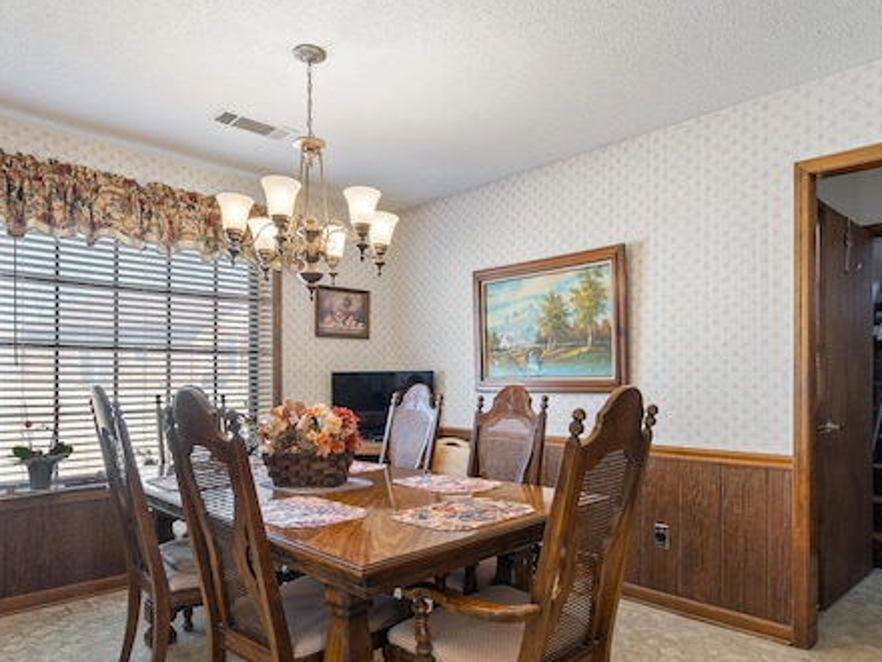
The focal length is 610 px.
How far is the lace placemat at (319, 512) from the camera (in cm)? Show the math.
Endpoints: (261, 512), (366, 512)
True span ≈ 35.6 cm
Span in the image = 366 − 261 = 105 px
Depth = focal length × true span ÷ span in the image = 610 × 35.6 ÷ 105 = 206.8 cm
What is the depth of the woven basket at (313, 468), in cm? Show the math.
Endpoints: (263, 464), (352, 464)
True span ≈ 35.4 cm
Span in the image = 352 − 263 = 89 px
Depth = focal length × true span ÷ span in the image = 610 × 35.4 ÷ 89 = 242.6 cm
